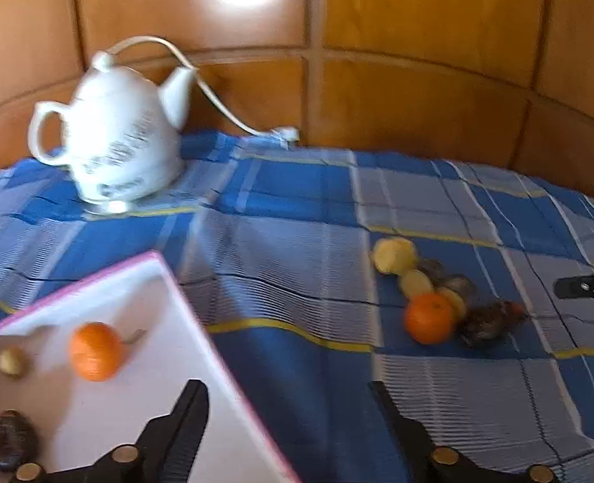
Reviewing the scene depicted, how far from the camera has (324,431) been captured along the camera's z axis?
6.83 inches

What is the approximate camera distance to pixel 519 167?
55.5 cm

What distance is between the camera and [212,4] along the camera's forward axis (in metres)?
0.42

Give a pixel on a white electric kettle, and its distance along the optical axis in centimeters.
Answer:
[116,142], 34.5 centimeters

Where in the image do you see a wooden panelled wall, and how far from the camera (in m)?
(399, 19), 0.426 m

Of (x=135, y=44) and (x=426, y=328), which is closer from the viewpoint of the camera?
(x=426, y=328)

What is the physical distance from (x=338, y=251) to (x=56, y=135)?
602 millimetres

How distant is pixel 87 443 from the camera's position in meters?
0.17

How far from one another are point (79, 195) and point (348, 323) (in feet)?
1.36

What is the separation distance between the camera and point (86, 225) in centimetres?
36.6

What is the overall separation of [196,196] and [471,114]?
0.46m

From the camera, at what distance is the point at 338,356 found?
0.24 m

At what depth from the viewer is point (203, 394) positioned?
3.75 inches

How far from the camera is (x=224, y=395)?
0.661ft

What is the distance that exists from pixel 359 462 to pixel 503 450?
0.358 ft

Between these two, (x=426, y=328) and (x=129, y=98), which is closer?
(x=426, y=328)

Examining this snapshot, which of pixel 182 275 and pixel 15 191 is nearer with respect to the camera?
pixel 182 275

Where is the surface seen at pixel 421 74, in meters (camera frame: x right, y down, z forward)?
(0.197, -0.273, 0.480)

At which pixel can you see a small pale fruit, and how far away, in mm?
[10, 360], 186 mm

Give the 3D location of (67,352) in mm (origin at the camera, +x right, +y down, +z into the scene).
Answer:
(-184, 82, 219)

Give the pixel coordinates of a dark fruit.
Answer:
(12,440)
